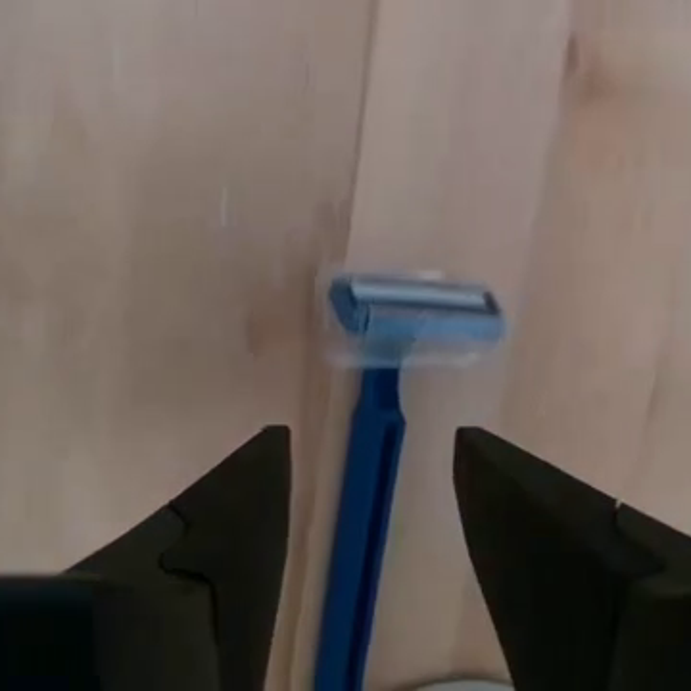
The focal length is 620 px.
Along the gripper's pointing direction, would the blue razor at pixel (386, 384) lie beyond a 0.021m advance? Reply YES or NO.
YES.
